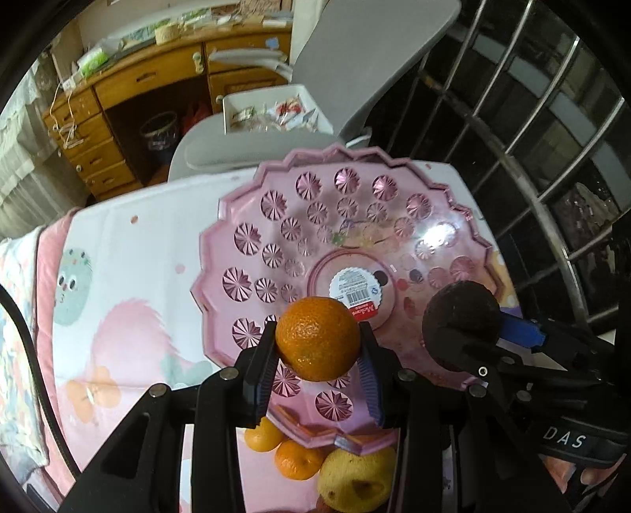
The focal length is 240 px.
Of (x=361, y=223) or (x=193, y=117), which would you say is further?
(x=193, y=117)

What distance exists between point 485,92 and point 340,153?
0.407 meters

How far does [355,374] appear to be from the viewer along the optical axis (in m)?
0.162

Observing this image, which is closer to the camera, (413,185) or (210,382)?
(210,382)

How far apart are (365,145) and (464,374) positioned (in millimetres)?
429

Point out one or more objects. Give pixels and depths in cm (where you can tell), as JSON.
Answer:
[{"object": "white cartoon-printed cloth", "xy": [130, 245], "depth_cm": 23.6}, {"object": "grey chair", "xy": [355, 75], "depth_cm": 34.6}, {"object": "round barcode sticker", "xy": [355, 285], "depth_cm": 24.1}, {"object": "wooden desk", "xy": [130, 91]}, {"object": "round orange mandarin", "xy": [317, 337], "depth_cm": 9.1}]

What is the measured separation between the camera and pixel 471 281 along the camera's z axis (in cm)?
12.8

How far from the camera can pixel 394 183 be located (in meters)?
0.246

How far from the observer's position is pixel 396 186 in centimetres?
24.7

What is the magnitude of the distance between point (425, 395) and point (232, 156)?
1.014 feet

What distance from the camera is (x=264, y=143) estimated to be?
0.939 ft

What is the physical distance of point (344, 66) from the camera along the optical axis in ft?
1.206

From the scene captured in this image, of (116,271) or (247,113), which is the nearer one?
(116,271)

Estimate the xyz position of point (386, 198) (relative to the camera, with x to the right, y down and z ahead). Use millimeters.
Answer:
(80, -77, 254)

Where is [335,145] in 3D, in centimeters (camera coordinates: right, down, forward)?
(2.2, -12.7, 22.9)

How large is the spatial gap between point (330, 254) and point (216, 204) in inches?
5.89

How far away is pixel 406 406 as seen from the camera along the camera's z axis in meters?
0.064

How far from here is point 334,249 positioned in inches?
10.09
